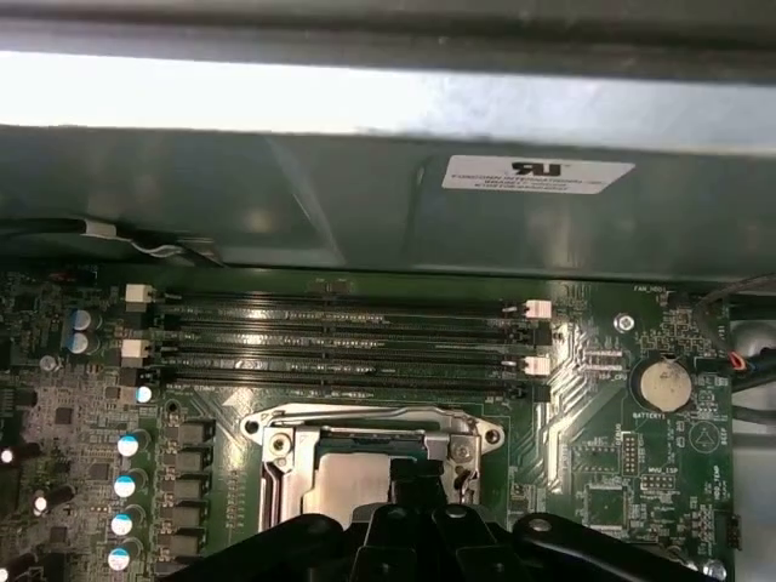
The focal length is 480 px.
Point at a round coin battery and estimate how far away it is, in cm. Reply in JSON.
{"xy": [666, 383], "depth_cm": 18.4}
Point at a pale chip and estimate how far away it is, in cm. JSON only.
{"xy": [346, 491], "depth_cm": 17.9}
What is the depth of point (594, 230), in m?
0.122
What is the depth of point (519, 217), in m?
0.114
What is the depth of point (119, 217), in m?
0.142
